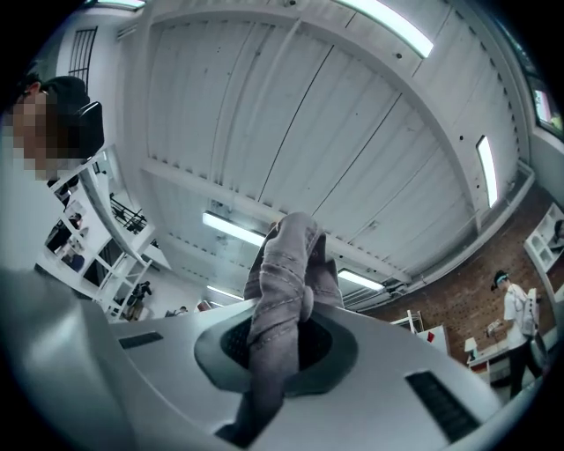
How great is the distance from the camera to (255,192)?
1.756 m

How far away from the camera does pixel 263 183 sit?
1655mm

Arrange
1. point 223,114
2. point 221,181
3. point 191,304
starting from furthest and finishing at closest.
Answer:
point 191,304 > point 221,181 > point 223,114

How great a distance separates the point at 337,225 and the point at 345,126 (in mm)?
1336

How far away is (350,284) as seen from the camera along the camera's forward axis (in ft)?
9.584

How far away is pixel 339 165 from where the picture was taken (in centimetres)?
136.9

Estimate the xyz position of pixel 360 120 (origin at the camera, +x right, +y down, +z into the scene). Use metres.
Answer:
(0.775, -1.027, 1.009)

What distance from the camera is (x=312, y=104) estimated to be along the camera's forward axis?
996 millimetres

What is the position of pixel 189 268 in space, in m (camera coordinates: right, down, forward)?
(-3.056, 1.456, 3.712)

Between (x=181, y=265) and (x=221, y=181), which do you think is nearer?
(x=221, y=181)

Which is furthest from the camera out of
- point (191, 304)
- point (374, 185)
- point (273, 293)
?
point (191, 304)

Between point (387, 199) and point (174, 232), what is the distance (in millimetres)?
4220

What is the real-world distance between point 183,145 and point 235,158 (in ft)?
2.603

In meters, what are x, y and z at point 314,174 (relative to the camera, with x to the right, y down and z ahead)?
(0.372, -0.577, 1.496)

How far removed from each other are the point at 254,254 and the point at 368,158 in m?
2.471

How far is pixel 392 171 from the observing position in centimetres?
127.1

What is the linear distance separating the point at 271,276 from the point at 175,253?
4492 mm

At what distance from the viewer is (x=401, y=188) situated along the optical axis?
4.495ft

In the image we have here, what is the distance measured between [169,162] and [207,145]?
813 mm

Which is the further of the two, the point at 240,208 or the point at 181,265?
the point at 181,265

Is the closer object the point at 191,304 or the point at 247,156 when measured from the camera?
the point at 247,156

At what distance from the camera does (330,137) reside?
3.906ft

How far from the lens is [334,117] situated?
3.440ft
